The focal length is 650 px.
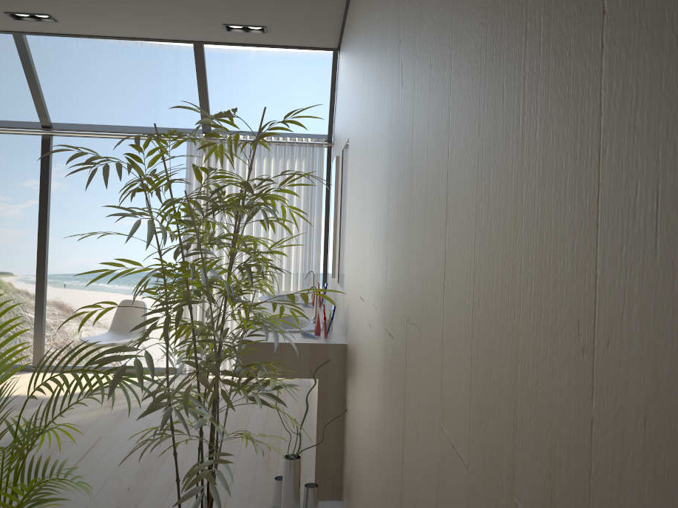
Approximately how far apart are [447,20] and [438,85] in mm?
114

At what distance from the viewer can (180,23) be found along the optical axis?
4595 mm

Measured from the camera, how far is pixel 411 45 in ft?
4.82

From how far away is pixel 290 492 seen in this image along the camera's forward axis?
9.97 feet

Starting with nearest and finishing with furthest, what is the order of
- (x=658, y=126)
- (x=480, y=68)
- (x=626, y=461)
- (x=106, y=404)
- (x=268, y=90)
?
(x=658, y=126) < (x=626, y=461) < (x=480, y=68) < (x=106, y=404) < (x=268, y=90)

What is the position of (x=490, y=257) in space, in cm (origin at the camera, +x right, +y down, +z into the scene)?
(19, 0, 80)

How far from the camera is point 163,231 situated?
1.88 metres

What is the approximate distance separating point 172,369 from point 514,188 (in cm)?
173

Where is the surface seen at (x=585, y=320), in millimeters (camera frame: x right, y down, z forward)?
(200, 54, 531)

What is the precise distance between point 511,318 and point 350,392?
226 centimetres

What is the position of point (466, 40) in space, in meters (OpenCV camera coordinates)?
(0.19, -0.32, 0.95)

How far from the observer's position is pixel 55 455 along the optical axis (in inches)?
150

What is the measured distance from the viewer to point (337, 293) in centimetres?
425

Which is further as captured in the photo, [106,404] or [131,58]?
[131,58]

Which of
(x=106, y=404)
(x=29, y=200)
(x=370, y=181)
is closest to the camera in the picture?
(x=370, y=181)

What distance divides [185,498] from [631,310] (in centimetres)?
169

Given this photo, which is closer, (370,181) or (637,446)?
(637,446)

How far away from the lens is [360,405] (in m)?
2.45

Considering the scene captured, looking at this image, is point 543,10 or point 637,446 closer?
point 637,446

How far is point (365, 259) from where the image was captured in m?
2.41

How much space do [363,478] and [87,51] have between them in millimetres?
15141

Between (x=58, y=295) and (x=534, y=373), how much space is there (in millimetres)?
15981

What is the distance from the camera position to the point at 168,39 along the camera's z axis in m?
5.04
